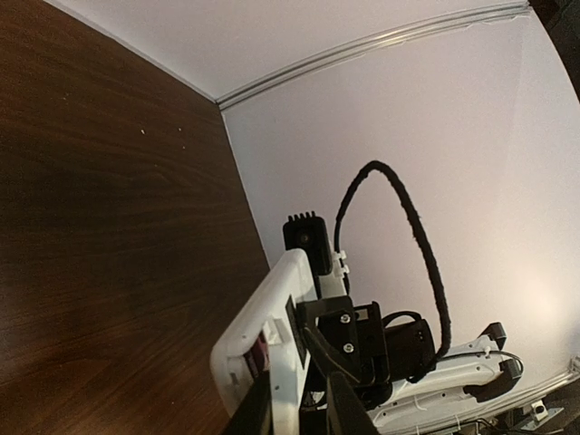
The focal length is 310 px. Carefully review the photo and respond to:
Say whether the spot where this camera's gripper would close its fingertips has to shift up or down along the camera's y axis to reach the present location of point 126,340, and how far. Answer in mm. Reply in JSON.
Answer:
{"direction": "down", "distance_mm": 59}

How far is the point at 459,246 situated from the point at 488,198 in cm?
13.7

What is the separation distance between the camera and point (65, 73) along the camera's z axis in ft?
0.832

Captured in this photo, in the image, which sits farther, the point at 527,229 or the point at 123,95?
the point at 527,229

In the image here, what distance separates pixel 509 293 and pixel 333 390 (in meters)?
0.766

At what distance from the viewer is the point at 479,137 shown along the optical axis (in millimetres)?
637

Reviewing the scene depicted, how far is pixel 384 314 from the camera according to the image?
698 mm

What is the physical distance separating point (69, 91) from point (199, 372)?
1.231 feet

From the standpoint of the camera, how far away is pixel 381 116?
68.8 cm

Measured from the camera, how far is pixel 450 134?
2.142 feet

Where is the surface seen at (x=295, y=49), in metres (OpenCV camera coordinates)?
(-0.005, -0.417, 0.638)

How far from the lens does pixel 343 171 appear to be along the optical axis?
0.711 m

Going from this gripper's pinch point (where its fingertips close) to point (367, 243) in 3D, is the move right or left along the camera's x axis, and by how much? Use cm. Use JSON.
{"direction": "right", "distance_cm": 16.2}

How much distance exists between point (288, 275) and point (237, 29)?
54.6cm

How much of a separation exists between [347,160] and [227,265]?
38.1cm

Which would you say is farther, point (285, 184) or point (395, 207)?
point (285, 184)

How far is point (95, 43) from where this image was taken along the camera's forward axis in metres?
0.309

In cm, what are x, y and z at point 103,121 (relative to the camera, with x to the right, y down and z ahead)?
(-23.9, -12.9, 30.9)

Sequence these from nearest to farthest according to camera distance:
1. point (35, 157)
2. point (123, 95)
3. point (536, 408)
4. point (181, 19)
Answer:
point (35, 157)
point (123, 95)
point (181, 19)
point (536, 408)

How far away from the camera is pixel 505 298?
630mm

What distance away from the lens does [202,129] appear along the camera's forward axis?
58.2 cm

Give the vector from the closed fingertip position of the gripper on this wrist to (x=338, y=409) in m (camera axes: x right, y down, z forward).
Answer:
(0.009, -0.005, -0.023)

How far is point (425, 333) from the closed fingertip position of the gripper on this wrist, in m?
0.214

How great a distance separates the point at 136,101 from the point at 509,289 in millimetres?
875

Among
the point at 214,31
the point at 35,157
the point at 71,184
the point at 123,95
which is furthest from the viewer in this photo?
the point at 214,31

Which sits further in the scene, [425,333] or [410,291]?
[410,291]

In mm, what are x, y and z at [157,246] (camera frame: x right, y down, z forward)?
(-175, 24, 353)
